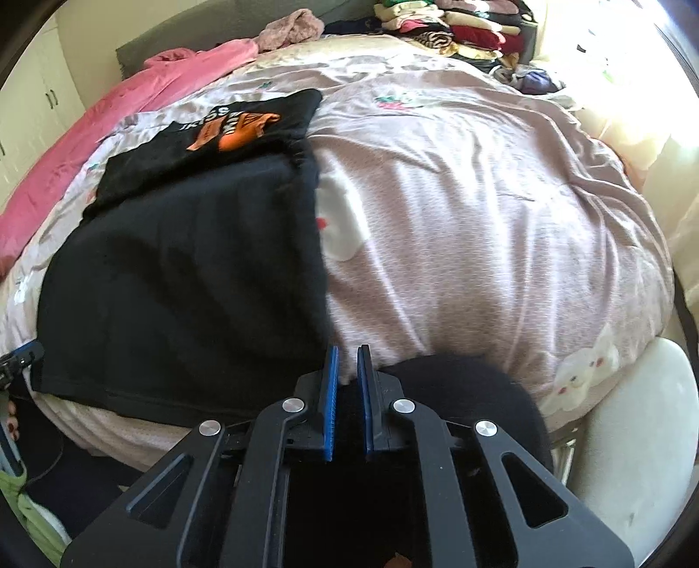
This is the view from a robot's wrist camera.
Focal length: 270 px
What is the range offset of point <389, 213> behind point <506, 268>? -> 0.034 m.
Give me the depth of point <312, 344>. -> 0.143 m.
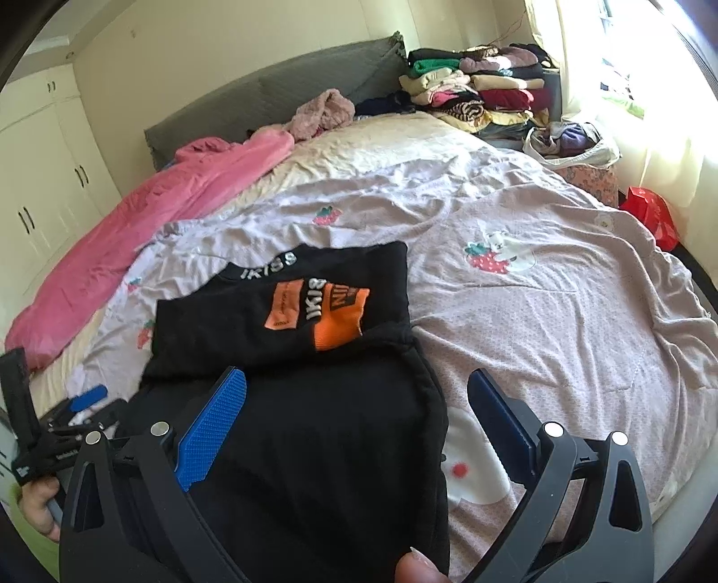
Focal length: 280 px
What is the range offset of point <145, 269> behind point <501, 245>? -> 0.300 m.
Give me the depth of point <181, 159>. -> 1.073 m.
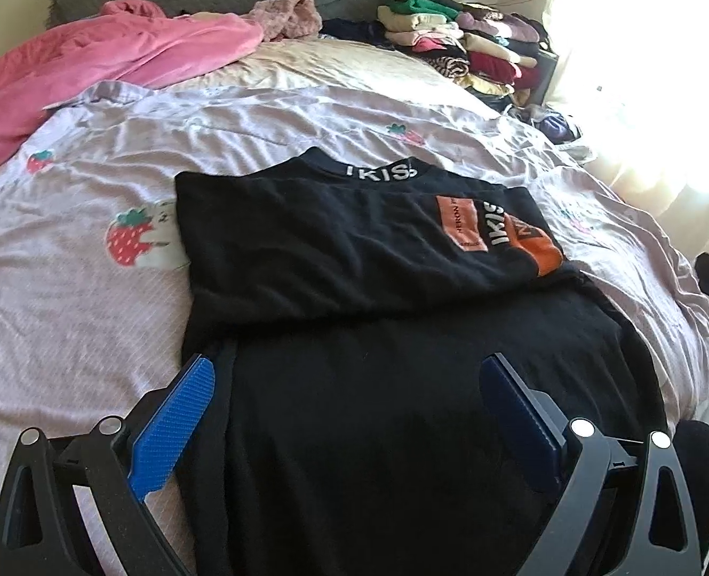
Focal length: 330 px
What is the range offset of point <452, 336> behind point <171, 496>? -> 0.103 m.
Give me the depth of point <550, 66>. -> 1.354 m.
